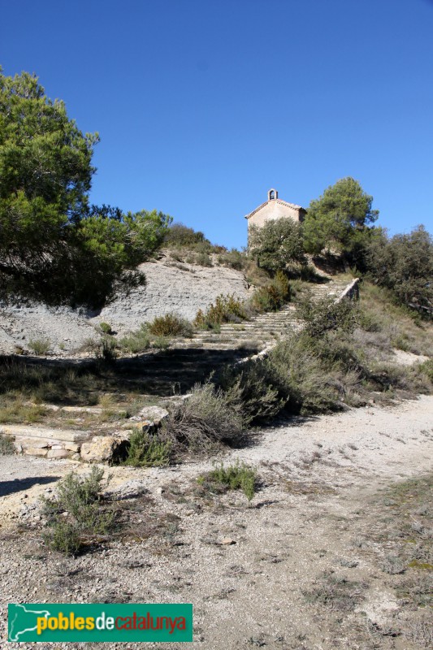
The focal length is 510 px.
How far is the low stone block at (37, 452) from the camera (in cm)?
699.2
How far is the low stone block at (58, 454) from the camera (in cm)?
691.8
